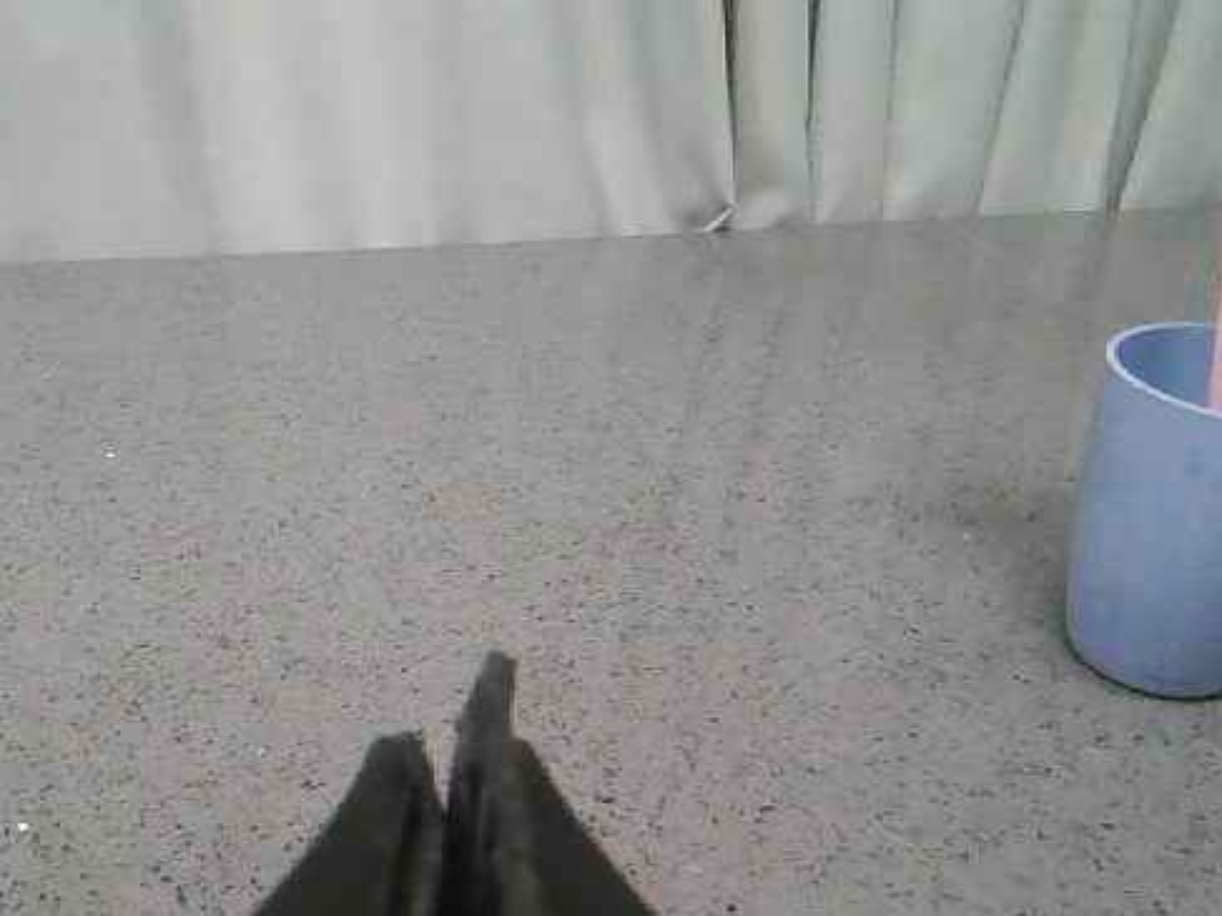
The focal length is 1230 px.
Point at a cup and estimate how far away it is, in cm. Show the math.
Position in the image: (1168, 545)
Endpoints: (1165, 324), (1165, 696)
Apparent span = 696 - 324 = 372 px
Actual span: about 12.0 cm
Depth = focal length * actual span / apparent span = 1230 * 12.0 / 372 = 39.7 cm
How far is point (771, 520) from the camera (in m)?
0.51
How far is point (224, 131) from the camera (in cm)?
77.2
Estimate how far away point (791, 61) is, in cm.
78.6
